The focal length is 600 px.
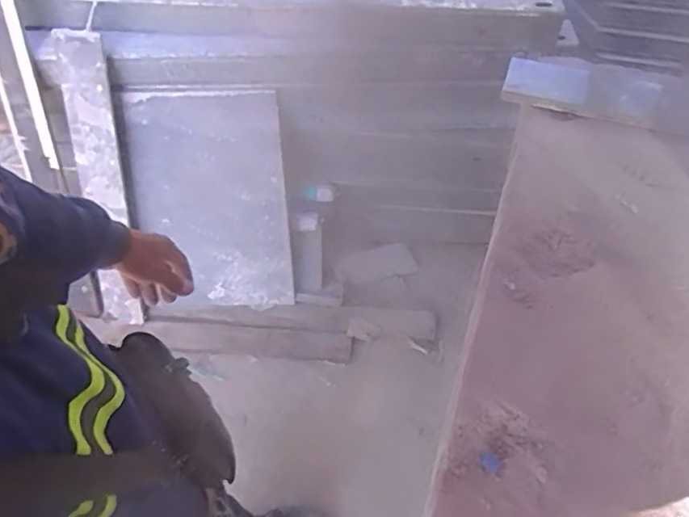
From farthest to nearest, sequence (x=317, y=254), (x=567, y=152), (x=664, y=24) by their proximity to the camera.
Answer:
(x=664, y=24) → (x=317, y=254) → (x=567, y=152)

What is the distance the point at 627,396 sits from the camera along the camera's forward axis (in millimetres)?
720

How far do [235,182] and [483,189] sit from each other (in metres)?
0.620

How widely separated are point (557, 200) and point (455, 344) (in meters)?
0.728

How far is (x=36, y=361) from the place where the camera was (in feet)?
1.021

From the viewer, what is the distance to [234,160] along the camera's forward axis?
1.413m

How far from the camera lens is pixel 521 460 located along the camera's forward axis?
0.685 m

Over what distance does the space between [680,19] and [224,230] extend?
5.095 ft

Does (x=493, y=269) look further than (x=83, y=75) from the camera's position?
No

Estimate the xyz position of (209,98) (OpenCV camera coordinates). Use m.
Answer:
(-0.296, -0.352, 1.321)

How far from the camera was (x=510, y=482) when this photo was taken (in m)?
0.672

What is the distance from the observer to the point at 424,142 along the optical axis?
144.8 cm

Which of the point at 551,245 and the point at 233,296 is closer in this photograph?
the point at 551,245

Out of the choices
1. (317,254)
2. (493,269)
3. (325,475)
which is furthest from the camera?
(317,254)

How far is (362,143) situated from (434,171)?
0.688 feet

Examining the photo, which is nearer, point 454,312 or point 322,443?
point 322,443

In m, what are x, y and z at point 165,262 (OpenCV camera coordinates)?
(-0.229, 0.006, 0.770)

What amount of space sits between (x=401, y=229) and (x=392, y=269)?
120 millimetres

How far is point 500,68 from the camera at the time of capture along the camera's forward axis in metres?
1.258

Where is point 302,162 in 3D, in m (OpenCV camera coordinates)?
(-0.104, -0.237, 1.489)

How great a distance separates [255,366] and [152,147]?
601 mm

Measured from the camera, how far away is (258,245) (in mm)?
1506

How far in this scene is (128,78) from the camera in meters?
1.276
